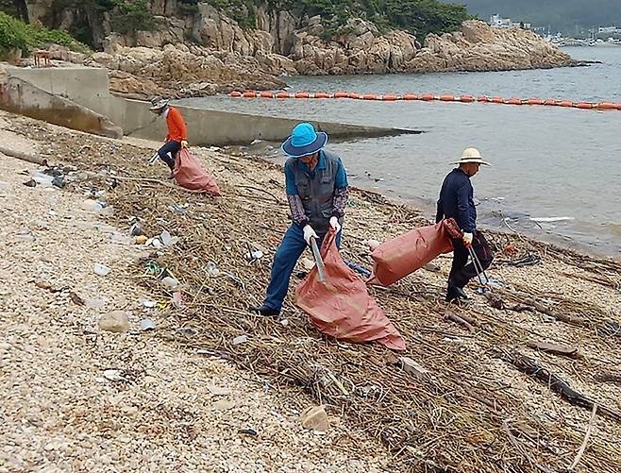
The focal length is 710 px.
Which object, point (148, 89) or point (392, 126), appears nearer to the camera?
point (392, 126)

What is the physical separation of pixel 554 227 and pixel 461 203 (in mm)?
7105

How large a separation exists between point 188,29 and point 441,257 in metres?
49.8

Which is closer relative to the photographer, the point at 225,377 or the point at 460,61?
the point at 225,377

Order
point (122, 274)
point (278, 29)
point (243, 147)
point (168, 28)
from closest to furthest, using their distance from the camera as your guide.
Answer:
point (122, 274)
point (243, 147)
point (168, 28)
point (278, 29)

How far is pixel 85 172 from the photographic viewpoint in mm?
10172

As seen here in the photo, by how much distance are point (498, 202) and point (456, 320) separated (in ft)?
29.3

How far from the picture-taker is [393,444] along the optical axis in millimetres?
4039

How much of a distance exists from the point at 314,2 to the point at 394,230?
58058 mm

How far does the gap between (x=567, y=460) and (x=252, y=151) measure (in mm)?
16234

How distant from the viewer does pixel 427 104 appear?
3584 cm

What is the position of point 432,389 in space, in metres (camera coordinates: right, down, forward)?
(0.82, 1.02, 4.72)

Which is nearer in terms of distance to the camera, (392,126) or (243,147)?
(243,147)

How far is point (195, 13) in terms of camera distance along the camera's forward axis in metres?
55.3

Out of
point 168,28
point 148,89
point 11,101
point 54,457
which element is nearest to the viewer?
point 54,457

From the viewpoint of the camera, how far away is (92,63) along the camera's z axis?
33094 millimetres

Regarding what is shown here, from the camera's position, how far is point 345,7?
66688 mm

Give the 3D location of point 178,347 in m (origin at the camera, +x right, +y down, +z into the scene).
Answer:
(-0.90, 0.76, 4.85)

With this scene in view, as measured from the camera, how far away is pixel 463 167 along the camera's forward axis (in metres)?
6.59

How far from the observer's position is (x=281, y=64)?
5800 centimetres

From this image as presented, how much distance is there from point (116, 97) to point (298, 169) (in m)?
14.6

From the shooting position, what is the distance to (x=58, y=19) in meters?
49.8

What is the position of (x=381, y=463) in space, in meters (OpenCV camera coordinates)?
(0.39, 1.25, 3.91)
